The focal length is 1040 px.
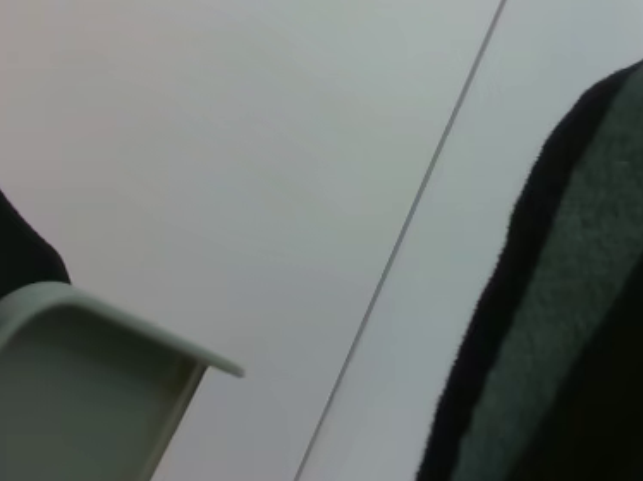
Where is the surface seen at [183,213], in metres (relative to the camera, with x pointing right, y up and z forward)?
(-0.072, 0.014, 0.541)

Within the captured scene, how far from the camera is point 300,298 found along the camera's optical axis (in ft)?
1.96

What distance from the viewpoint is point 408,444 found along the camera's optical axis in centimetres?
66.4

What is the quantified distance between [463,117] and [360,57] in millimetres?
95

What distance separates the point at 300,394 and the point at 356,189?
0.12m

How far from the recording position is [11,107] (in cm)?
47.5

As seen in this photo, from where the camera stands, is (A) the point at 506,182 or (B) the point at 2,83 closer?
(B) the point at 2,83

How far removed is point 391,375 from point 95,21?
0.29m

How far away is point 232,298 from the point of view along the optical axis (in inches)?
22.38

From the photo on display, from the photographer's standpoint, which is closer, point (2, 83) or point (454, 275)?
point (2, 83)

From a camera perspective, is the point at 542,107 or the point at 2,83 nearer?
the point at 2,83

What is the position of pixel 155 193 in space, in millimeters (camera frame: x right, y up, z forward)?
(-84, 24, 529)

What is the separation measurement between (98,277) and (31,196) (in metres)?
0.05

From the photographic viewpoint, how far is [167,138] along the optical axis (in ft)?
1.73

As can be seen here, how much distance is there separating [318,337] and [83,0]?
0.773ft

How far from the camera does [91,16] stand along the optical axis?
492 millimetres

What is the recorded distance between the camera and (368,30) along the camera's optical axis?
0.60 meters

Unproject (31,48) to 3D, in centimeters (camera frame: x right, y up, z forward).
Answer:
(-13.2, 8.8, 47.6)

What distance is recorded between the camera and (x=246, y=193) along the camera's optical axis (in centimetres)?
56.4

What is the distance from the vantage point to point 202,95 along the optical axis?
0.54 m

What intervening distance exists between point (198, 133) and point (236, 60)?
44mm
